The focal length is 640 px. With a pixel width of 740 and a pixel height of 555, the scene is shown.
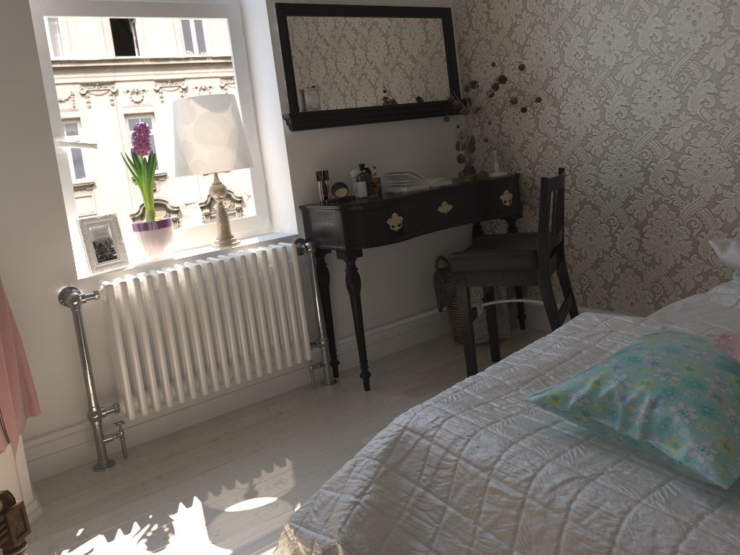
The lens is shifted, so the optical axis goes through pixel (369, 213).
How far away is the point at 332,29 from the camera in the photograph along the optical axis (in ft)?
9.91

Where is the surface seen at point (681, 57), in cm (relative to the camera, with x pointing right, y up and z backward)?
(122, 61, -250)

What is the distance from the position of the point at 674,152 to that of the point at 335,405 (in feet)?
5.69

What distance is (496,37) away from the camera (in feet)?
10.7

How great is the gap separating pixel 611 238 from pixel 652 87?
0.69 meters

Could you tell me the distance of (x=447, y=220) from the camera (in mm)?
2958

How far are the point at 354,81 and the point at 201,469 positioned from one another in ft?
6.02

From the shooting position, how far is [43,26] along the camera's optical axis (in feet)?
8.34

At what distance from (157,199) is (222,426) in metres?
1.01

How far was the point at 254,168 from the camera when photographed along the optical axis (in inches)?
121

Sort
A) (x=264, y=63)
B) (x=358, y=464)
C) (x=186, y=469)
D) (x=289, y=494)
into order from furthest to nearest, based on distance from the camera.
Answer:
1. (x=264, y=63)
2. (x=186, y=469)
3. (x=289, y=494)
4. (x=358, y=464)

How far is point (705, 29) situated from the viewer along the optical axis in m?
2.41

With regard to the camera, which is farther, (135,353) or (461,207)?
(461,207)

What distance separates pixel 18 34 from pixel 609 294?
2.66 metres

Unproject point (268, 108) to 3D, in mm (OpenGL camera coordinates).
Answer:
(-474, 488, -2974)

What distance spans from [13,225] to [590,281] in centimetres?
245

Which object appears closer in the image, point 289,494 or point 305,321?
point 289,494

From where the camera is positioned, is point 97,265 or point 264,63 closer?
point 97,265

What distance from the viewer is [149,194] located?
263 centimetres

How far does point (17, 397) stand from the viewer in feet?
6.53

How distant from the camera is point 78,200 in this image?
263 centimetres

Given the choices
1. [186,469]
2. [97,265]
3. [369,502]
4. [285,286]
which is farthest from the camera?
[285,286]

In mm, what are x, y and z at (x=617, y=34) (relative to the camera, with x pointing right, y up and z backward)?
(1050, 759, -2704)
